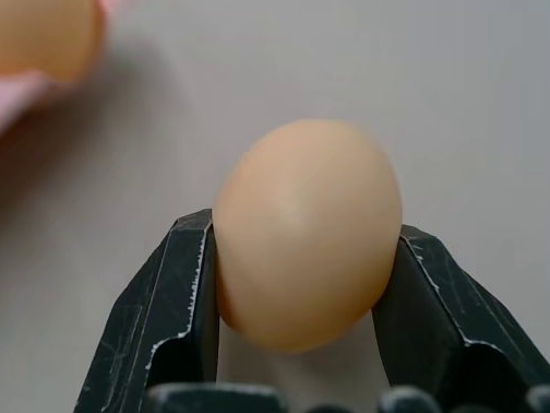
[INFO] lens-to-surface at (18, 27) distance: 9.6 cm.
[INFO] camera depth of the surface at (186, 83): 13.3 cm.
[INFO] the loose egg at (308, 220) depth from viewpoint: 7.3 cm.
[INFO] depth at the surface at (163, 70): 13.4 cm.
